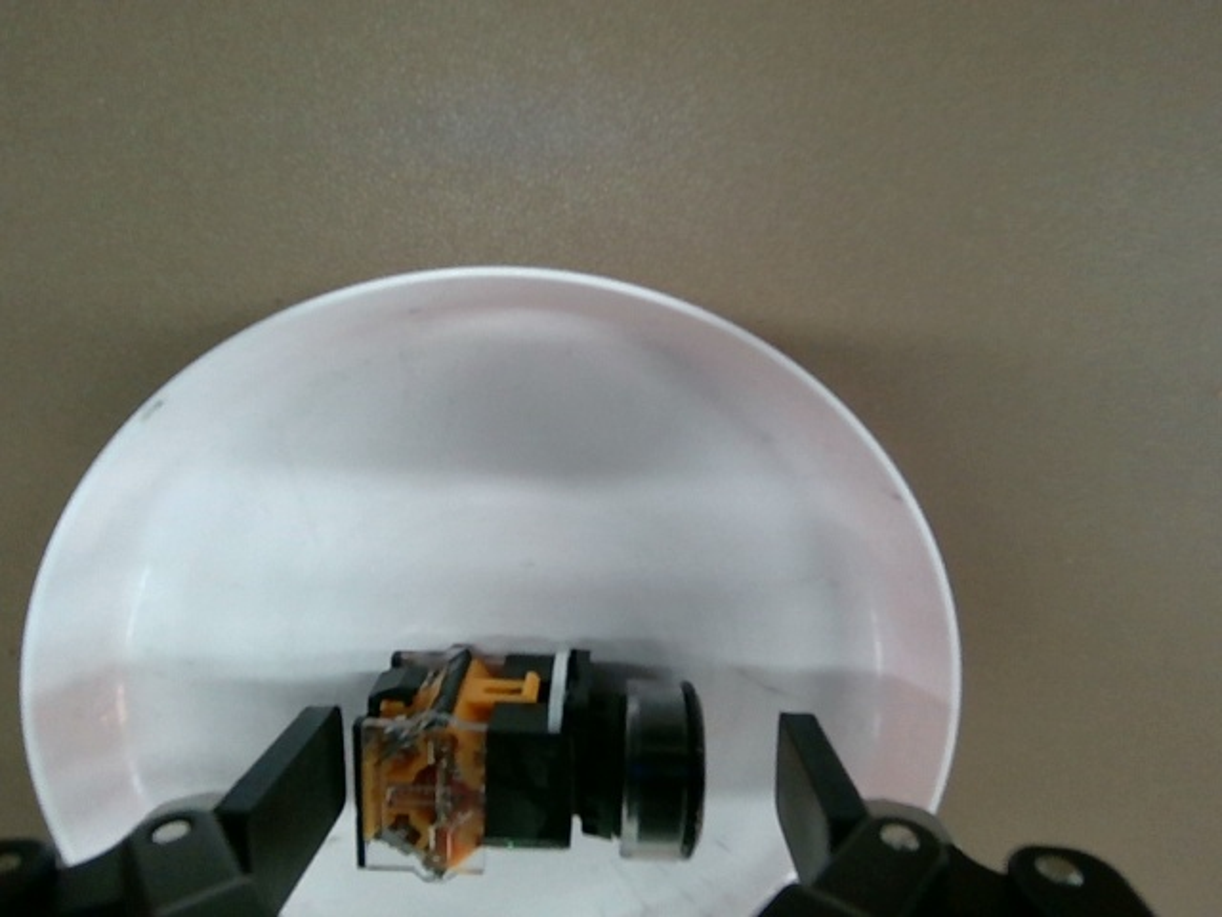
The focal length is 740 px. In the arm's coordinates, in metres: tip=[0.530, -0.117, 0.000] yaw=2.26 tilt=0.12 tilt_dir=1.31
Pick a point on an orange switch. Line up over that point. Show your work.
Orange switch: at (518, 767)
Going straight down, the gripper lands at: (567, 731)
Gap right in the image ≈ -0.009 m
Gap up in the image ≈ 0.008 m, ignoring height (the point only appears below the landing spot because of the viewpoint)
Image right, in the arm's axes = (cos(yaw), sin(yaw)) = (cos(2.26), sin(2.26)) = (-0.636, 0.772)
Image up, in the arm's axes = (-sin(yaw), cos(yaw)) = (-0.772, -0.636)
Move = gap right × image right + gap up × image up = -0.009 × (-0.636, 0.772) + 0.008 × (-0.772, -0.636) = (0.000, -0.012) m
Target = tip + move = (0.530, -0.117) + (0.000, -0.012) = (0.530, -0.129) m
Distance to move = √(0.000² + (-0.012)²) = 0.012 m
Already lined up (within 0.02 m)? 0.012 < 0.02, so yes
